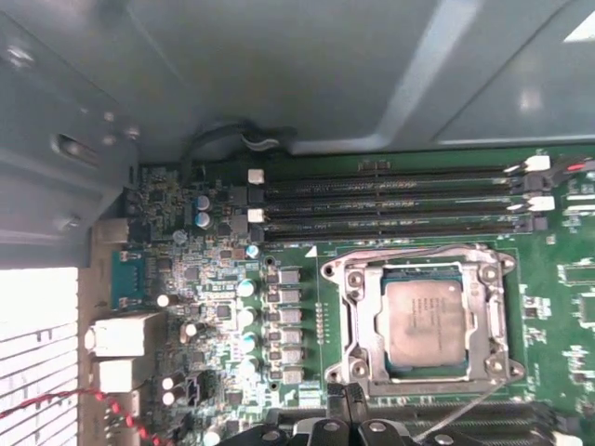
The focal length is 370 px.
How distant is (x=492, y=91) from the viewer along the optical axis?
137 millimetres

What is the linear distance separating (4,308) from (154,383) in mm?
92

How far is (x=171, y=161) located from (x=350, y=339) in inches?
5.42

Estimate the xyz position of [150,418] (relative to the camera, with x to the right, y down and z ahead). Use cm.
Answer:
(-7.9, 10.2, 19.5)

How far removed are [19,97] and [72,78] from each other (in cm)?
1.6

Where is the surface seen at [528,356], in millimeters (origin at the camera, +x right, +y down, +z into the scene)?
(121, 68, 191)

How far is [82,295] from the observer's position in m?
0.17

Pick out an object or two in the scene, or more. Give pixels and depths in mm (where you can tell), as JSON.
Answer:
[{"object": "thin wire lever", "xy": [465, 411]}, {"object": "cpu cover", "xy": [360, 317], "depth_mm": 191}]

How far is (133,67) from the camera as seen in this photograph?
0.11m

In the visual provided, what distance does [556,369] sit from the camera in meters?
0.19

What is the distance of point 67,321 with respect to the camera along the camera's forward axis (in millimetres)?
161

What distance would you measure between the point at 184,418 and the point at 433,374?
0.13m

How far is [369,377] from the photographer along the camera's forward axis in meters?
0.19

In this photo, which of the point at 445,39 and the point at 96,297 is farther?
the point at 96,297

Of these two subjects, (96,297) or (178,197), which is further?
(178,197)

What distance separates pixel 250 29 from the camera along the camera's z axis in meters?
0.10

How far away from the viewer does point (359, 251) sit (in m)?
0.20

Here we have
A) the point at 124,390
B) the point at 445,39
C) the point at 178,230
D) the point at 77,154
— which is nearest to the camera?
the point at 445,39
